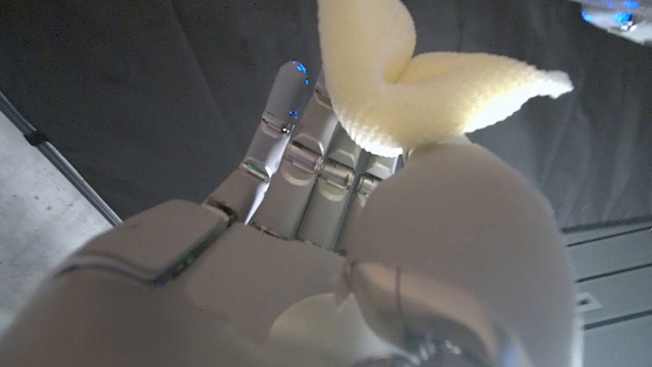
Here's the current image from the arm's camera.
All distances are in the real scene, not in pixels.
Length of the straight line joining the spot at pixel (240, 149) and the spot at pixel (132, 80)? Reply in plain English. It's about 215 mm.
what is distance of the spot at pixel (243, 182) to the camera
Reply in plain English. Its depth is about 101 mm.
I want to know how far the spot at pixel (132, 80) is from the camera. Reply in plain English. Close to 473 mm.
What's the camera depth reading for the spot at pixel (240, 149)? Reply in plain English. Depth: 568 mm.
Which one is less deep in the scene, the spot at pixel (126, 184) or the spot at pixel (377, 36)? Reply in plain English. The spot at pixel (377, 36).
Is the spot at pixel (23, 281) less than 300 mm away from where the picture was taken? no
What's the distance from my viewpoint to the spot at pixel (574, 130)? Reply in plain English. I'd estimate 584 mm.
